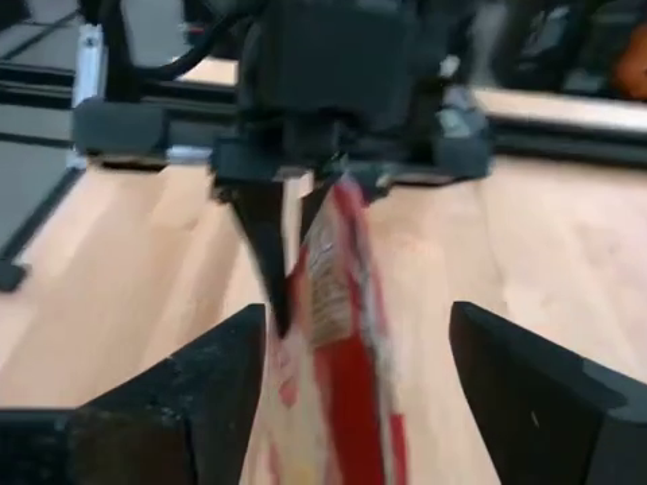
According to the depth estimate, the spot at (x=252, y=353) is 3in from the camera.
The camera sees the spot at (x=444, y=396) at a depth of 12in.
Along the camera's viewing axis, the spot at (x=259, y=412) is 11in out.
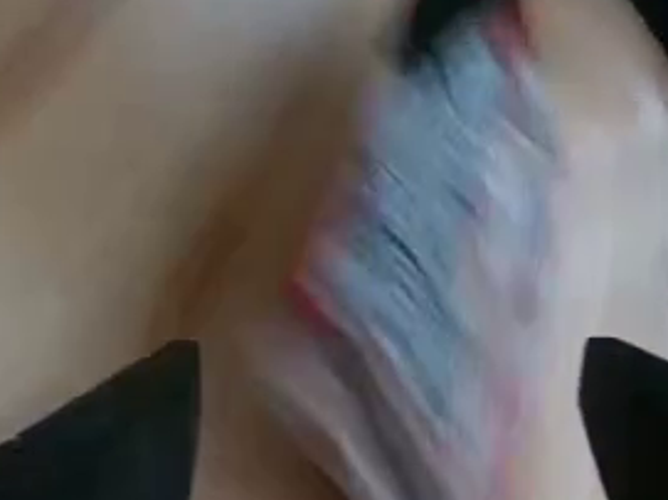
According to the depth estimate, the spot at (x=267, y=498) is 5in from the camera.
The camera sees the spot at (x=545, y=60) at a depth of 12in.
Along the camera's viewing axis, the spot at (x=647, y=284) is 12in out.
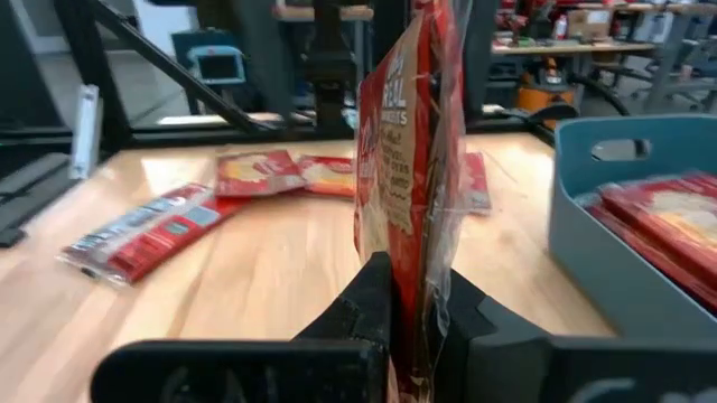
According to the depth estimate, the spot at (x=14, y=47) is 90in from the camera.
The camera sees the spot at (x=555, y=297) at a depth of 12in.
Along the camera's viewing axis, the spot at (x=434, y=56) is 3in out.
